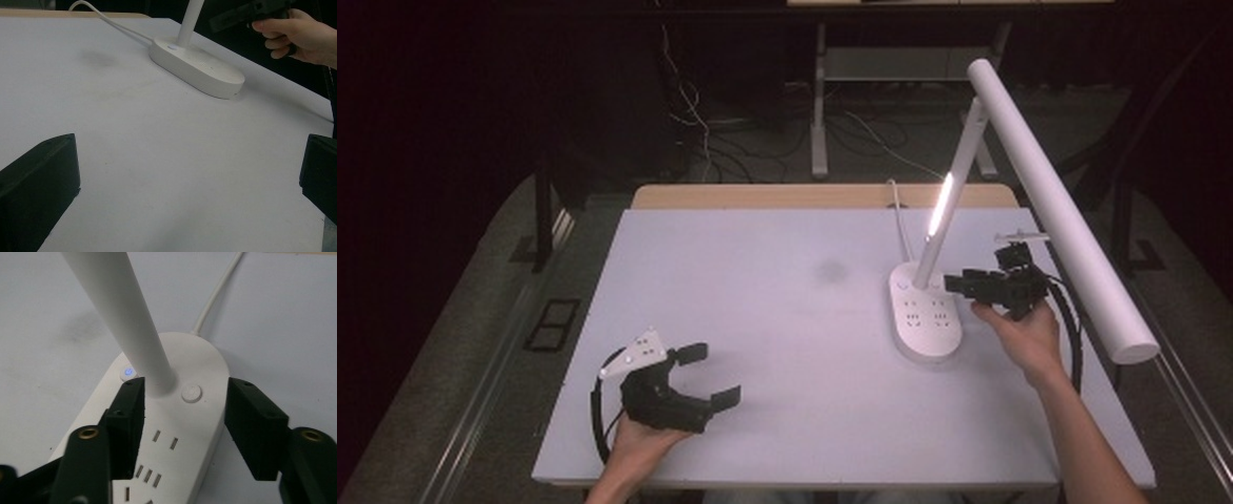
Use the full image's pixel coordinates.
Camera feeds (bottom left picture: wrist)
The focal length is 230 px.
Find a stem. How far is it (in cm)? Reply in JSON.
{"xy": [124, 310], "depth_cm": 10.0}
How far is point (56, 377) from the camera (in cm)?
23.9
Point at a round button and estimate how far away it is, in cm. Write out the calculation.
Pixel: (191, 393)
Edge pixels: (181, 393), (201, 393)
Size in the image = 201 − 181 = 20 px
Real size ≈ 1.4 cm
Depth = focal length × real size ÷ size in the image = 230 × 1.4 ÷ 20 = 16.1 cm
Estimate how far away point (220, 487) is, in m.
0.15
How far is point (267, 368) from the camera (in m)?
0.19
